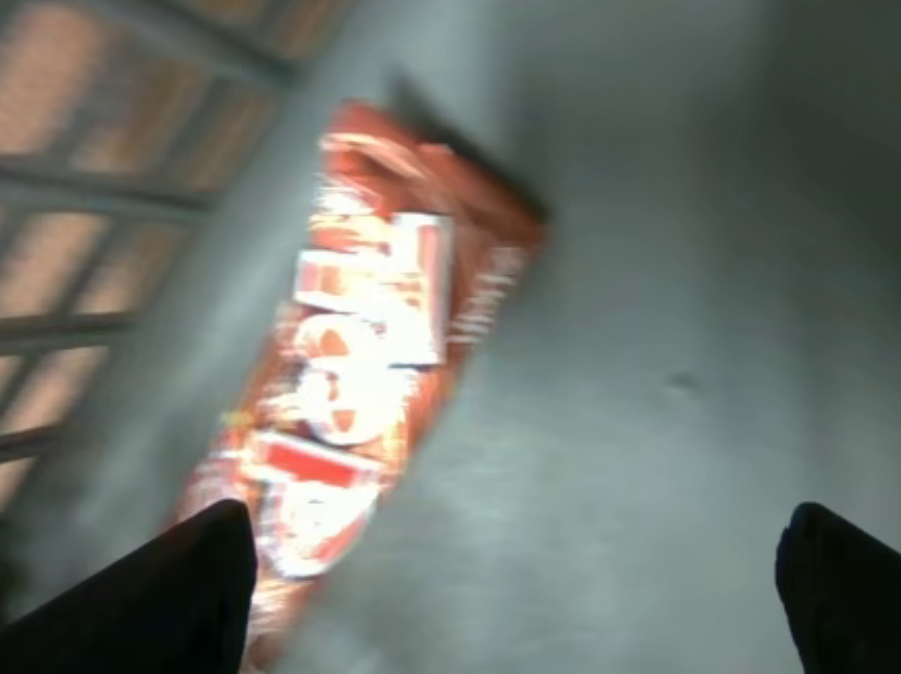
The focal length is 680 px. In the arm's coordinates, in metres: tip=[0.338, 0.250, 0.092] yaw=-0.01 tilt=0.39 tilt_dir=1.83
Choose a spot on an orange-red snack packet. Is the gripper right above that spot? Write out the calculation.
Orange-red snack packet: at (373, 342)
Spot straight below the gripper: (542, 413)
Gap right in the image ~ -0.035 m
Gap up in the image ~ 0.021 m
Image right, in the arm's axes = (cos(yaw), sin(yaw)) = (cos(-0.01), sin(-0.01)) = (1.000, -0.010)
Image up, in the arm's axes = (-sin(yaw), cos(yaw)) = (0.010, 1.000)
Move = gap right * image right + gap up * image up = -0.035 * (1.000, -0.010) + 0.021 * (0.010, 1.000) = (-0.035, 0.021) m
New position = tip + move = (0.338, 0.250) + (-0.035, 0.021) = (0.303, 0.271) m
Length of the move = sqrt((-0.035)**2 + 0.021**2) = 0.041 m
Lined up (within 0.02 m)? 0.041 >= 0.02, so no
